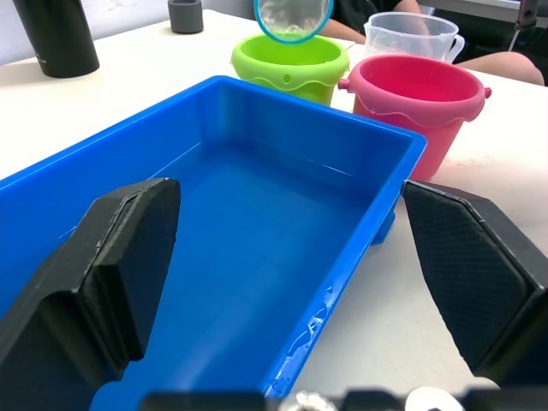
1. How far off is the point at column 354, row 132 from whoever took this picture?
Around 10.3 in
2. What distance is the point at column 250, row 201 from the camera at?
Around 11.2 in
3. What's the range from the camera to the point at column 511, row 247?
Around 2.4 in
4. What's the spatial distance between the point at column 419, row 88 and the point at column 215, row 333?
Around 11.7 in
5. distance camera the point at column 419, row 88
Around 13.2 in
